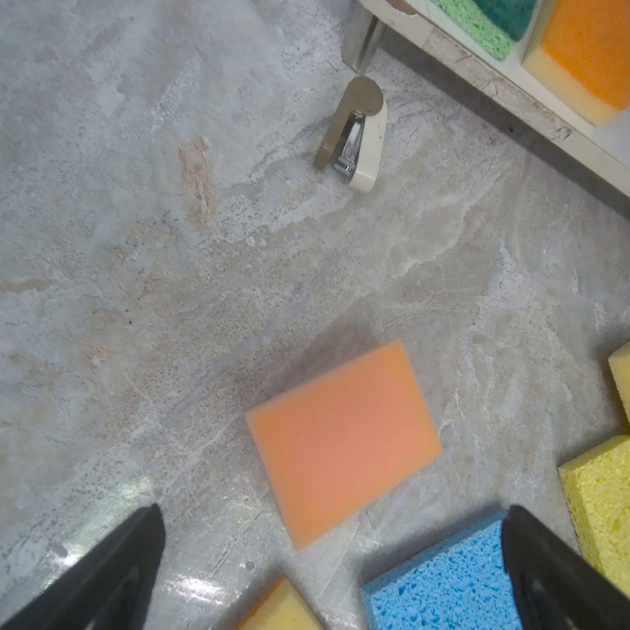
If the green sponge at (494, 20) were moved slightly rightward in the frame, would it get farther from the orange sponge at (344, 436) in the image?
yes
Is this statement true or false: the green sponge at (494, 20) is not to the left of the beige stapler at (355, 136)?
true
